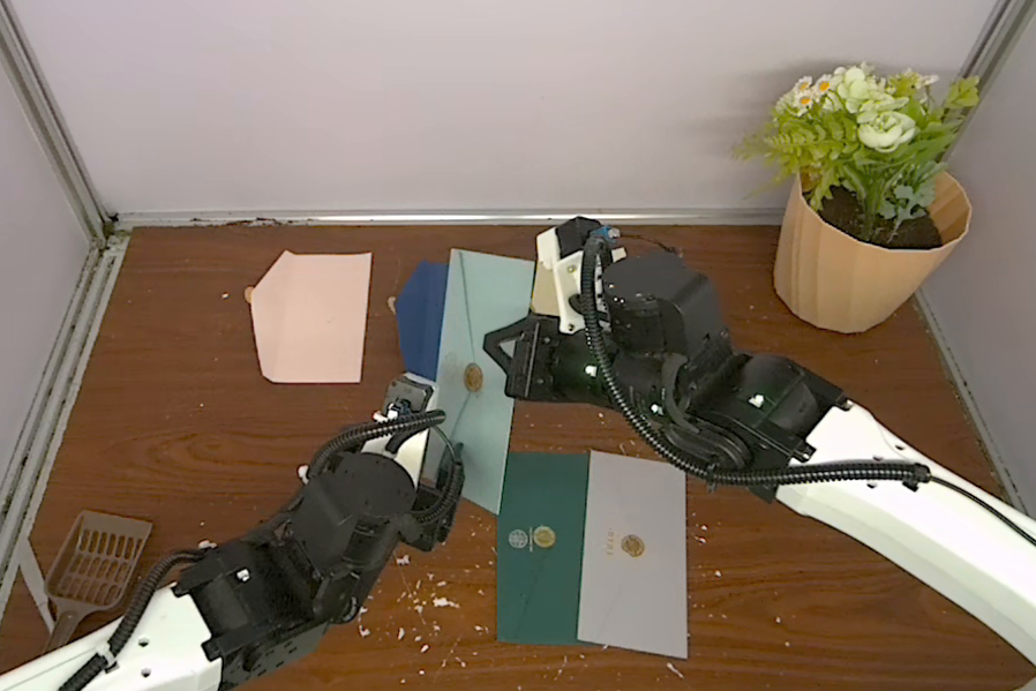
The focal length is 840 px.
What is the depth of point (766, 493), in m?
0.525
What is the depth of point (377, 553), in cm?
56.7
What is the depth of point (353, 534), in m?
0.550
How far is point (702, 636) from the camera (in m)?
0.859
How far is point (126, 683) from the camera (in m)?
0.488
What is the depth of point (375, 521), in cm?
54.2
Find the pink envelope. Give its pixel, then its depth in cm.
(310, 310), 112.9 cm
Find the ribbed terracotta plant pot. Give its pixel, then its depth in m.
(835, 279), 1.009 m
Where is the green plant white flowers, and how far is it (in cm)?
(868, 139), 89.9 cm
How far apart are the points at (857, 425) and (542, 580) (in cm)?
47.2
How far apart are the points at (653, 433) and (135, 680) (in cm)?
34.8
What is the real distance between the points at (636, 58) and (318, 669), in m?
0.790
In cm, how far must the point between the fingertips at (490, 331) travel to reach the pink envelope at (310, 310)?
45.7
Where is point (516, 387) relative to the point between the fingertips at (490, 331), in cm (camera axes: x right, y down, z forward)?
1.5, 3.8, -9.3
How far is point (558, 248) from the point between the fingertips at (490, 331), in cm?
10.5
